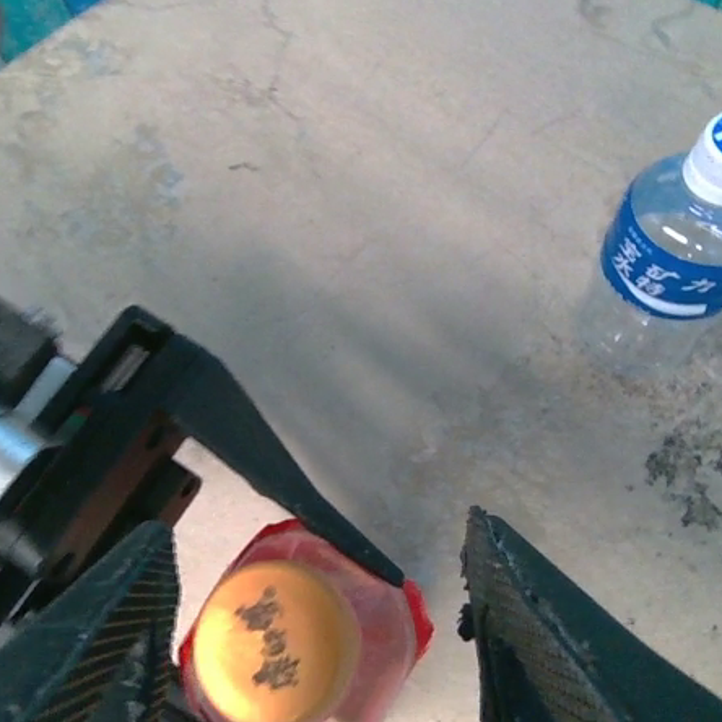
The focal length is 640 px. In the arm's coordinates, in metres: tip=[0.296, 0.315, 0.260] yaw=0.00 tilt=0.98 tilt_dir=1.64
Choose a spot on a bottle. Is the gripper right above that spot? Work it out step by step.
Bottle: at (698, 225)
Spot straight below the gripper: (341, 581)
Offset right in the picture ~ 0.138 m
Offset up in the picture ~ 0.141 m
Picture right, in the arm's axes = (cos(yaw), sin(yaw)) = (cos(0.00), sin(0.00)) = (1.000, 0.000)
Picture up, in the arm's axes = (-sin(yaw), cos(yaw)) = (0.000, 1.000)
Move = offset right * picture right + offset up * picture up = 0.138 * (1.000, 0.000) + 0.141 * (0.000, 1.000) = (0.138, 0.141) m
Target = tip + move = (0.296, 0.315) + (0.138, 0.141) = (0.434, 0.456) m
Distance to move = sqrt(0.138**2 + 0.141**2) = 0.197 m
Lined up (within 0.02 m)? 0.197 >= 0.02, so no
